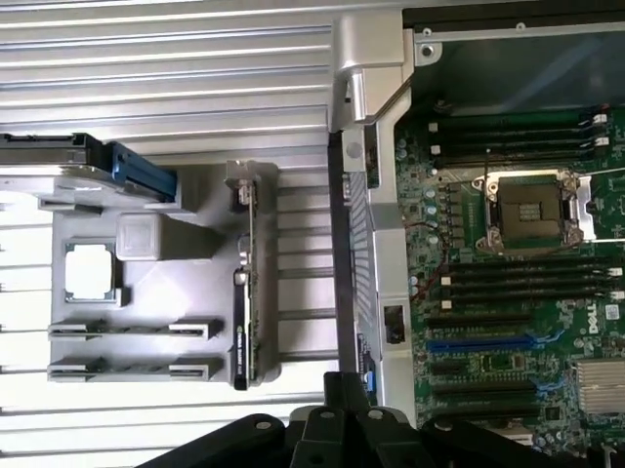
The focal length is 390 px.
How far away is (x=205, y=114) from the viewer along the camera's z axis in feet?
1.254

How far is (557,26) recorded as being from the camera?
0.670 ft

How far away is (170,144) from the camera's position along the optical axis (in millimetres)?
381

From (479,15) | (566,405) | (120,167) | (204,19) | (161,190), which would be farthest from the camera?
(204,19)

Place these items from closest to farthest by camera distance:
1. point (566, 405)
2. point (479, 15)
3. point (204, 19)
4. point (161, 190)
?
1. point (479, 15)
2. point (161, 190)
3. point (566, 405)
4. point (204, 19)

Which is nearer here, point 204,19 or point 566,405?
point 566,405

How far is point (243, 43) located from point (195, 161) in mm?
128

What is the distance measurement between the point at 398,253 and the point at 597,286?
25.8 centimetres

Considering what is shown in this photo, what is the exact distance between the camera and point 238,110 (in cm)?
38.1

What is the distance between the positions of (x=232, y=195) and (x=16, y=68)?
0.919ft

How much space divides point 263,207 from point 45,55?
0.275 meters

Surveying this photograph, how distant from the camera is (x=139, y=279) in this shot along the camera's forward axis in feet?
1.202

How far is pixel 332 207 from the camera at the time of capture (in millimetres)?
360

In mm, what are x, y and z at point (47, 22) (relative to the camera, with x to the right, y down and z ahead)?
(-271, -221, 390)

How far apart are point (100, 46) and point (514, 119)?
0.414 metres

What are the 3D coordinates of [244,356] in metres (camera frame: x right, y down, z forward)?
(-0.051, 0.089, 0.290)

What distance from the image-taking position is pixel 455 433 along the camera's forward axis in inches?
3.85

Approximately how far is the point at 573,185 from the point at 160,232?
1.154ft

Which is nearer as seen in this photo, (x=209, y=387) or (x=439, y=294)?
(x=439, y=294)

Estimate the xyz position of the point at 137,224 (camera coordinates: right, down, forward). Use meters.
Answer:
(-0.104, -0.008, 0.229)

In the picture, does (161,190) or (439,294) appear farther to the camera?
(439,294)

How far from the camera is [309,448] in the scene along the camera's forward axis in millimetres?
89

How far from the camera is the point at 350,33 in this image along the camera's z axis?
0.207m
